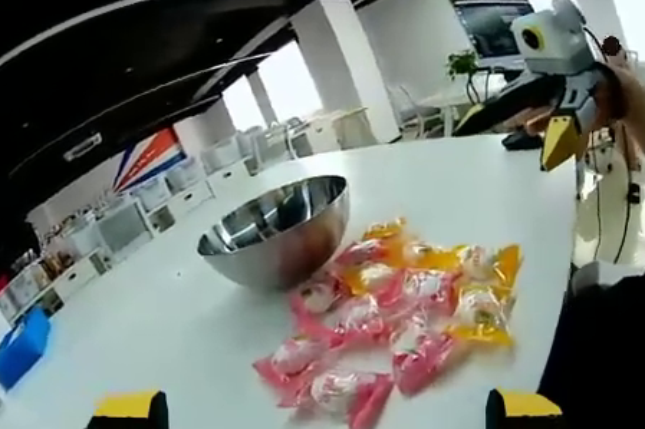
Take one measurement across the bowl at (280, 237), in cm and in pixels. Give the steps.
Real size ≈ 15.6 cm
Edge pixels: (219, 272), (348, 202)
Size in pixels = √((348 - 219)² + (272 - 202)²) = 147 px
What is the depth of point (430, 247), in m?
0.30
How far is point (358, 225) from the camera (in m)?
0.45
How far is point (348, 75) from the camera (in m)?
3.69
